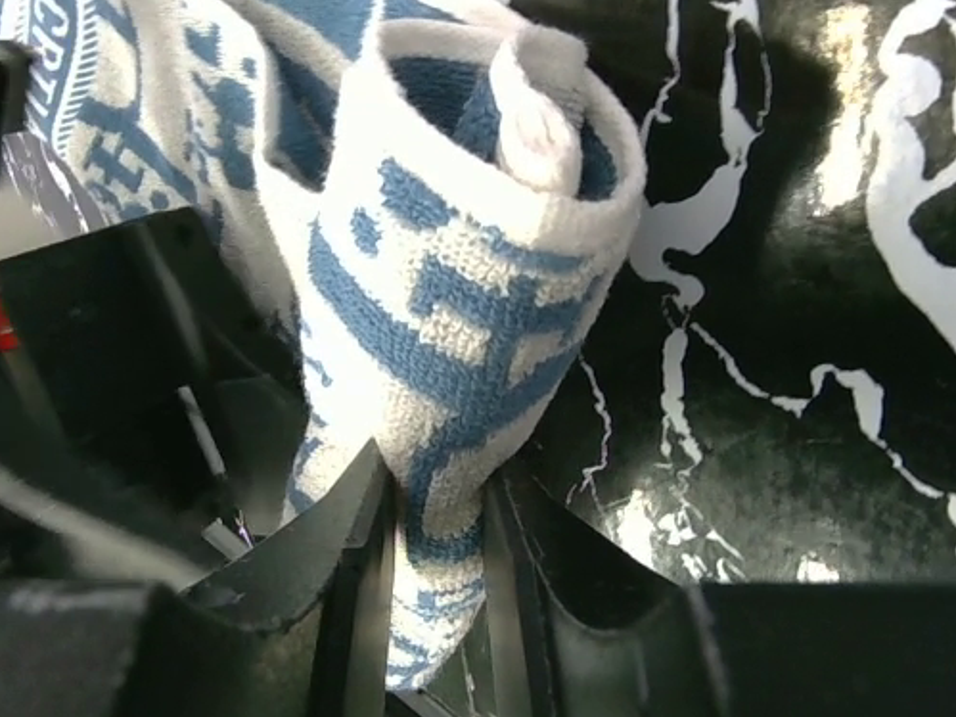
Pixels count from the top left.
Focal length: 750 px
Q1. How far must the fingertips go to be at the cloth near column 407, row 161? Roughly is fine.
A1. approx 7 cm

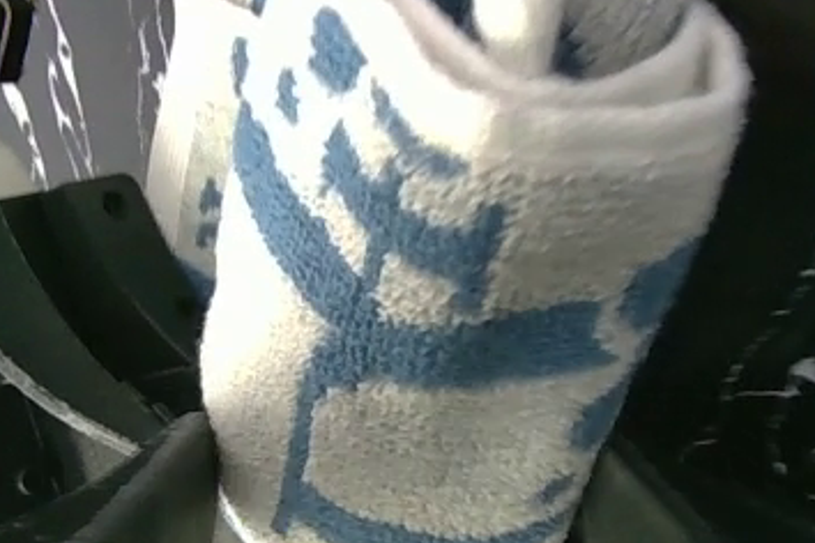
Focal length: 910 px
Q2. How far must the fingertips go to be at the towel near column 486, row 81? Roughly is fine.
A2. approx 8 cm

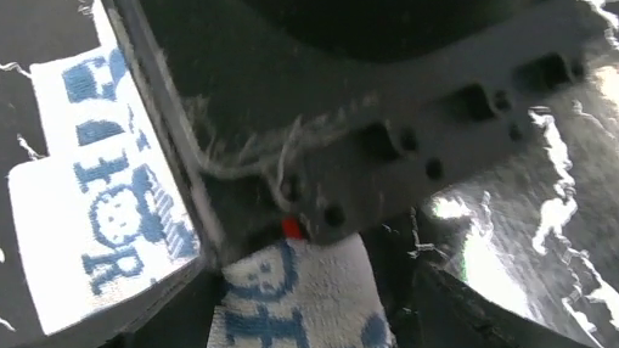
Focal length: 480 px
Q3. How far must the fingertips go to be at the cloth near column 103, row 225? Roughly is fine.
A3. approx 10 cm

